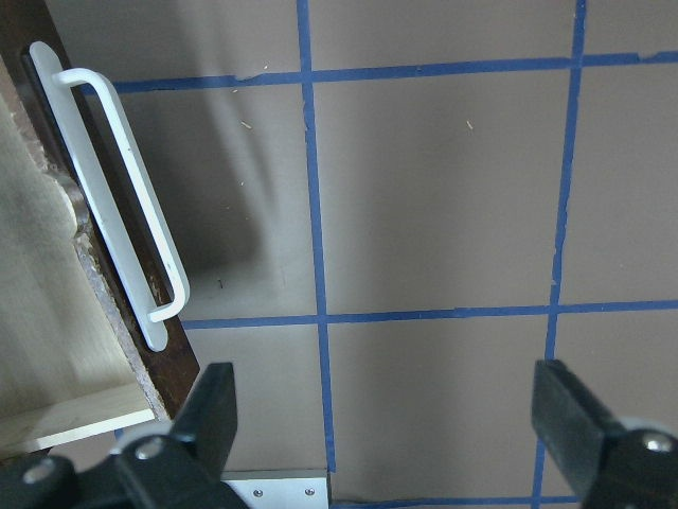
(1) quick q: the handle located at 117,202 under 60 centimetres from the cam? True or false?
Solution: true
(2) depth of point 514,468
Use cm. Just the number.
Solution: 57.1
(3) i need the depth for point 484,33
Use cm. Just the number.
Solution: 42.7
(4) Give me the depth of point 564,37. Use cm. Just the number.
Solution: 42.7
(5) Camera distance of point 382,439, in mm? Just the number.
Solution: 559
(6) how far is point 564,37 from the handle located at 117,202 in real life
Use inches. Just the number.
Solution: 15.1
